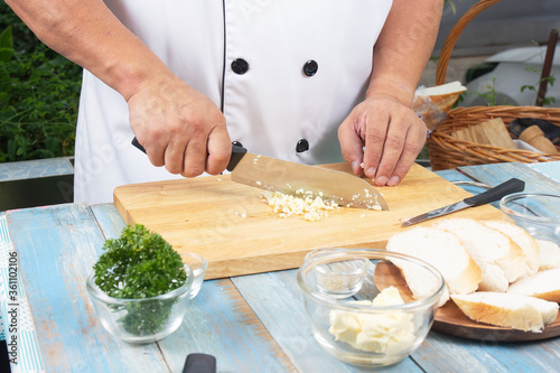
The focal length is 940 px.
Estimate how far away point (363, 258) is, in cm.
86.0
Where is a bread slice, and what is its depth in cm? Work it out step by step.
Pixel: (438, 258)
Endpoints: (394, 234), (477, 285)
Size in pixels = sqrt((477 - 394)^2 + (285 - 234)^2) = 97 px
Real size: about 9.0 cm
Depth = focal length * real size / size in pixels = 940 * 9.0 / 97 = 87.2 cm
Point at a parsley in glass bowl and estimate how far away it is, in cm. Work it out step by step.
Pixel: (140, 287)
Endpoints: (133, 225), (146, 342)
Size in pixels = sqrt((146 - 133)^2 + (342 - 225)^2) = 118 px
Real size: about 9.9 cm
Depth = focal length * real size / size in pixels = 940 * 9.9 / 118 = 78.9 cm
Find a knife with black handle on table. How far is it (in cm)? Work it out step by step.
Pixel: (472, 201)
Endpoints: (401, 225), (524, 183)
Size in pixels = sqrt((524 - 401)^2 + (225 - 183)^2) = 130 px
Real size: about 16.3 cm
Depth = focal length * real size / size in pixels = 940 * 16.3 / 130 = 117.9 cm
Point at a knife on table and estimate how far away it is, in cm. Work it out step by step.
Pixel: (300, 180)
Endpoints: (132, 140), (385, 203)
Size in pixels = sqrt((385 - 132)^2 + (203 - 140)^2) = 261 px
Real size: about 32.3 cm
Depth = focal length * real size / size in pixels = 940 * 32.3 / 261 = 116.3 cm
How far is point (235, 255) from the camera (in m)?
0.97
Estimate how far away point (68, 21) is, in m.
1.13
